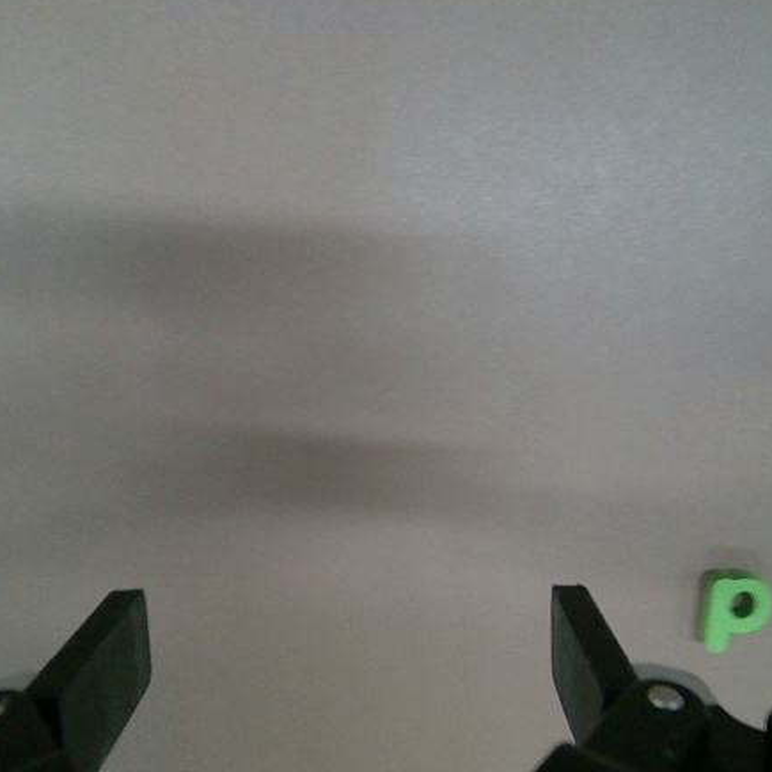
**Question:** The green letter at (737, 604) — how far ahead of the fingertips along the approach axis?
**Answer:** Counting only the direction the gripper points, the green letter at (737, 604) is ahead of the jaw tips by 0.103 m.

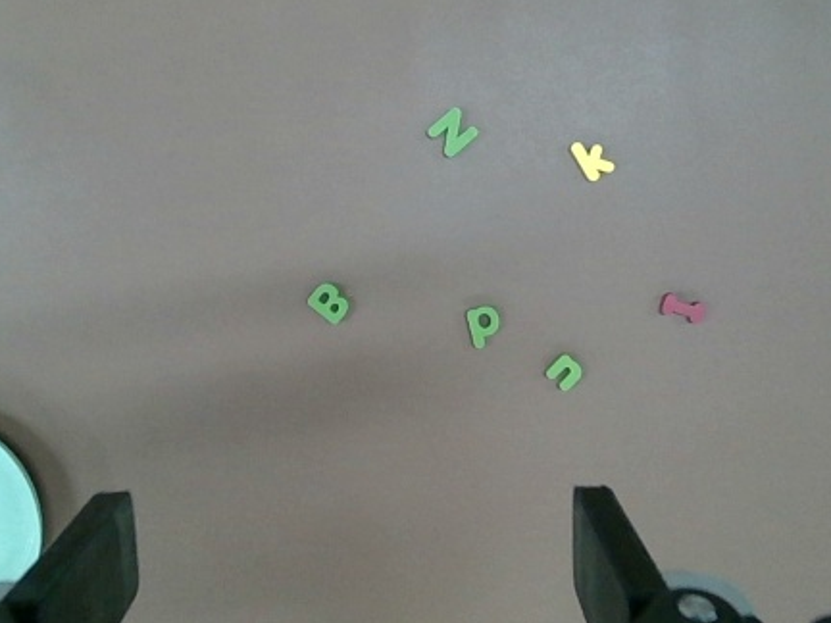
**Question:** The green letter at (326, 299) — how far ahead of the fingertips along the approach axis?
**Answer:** Counting only the direction the gripper points, the green letter at (326, 299) is ahead of the jaw tips by 0.442 m.

